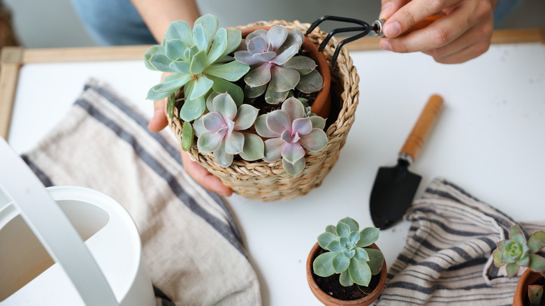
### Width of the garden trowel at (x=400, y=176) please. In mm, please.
approx. 58 mm

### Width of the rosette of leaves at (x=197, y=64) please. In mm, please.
approx. 126 mm

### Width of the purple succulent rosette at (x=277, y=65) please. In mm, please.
approx. 101 mm

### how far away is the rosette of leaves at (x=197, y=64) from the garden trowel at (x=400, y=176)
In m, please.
approx. 0.355 m

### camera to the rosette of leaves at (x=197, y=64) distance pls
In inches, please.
approx. 24.9 in

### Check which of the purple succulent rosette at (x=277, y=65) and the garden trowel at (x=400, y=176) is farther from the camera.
the garden trowel

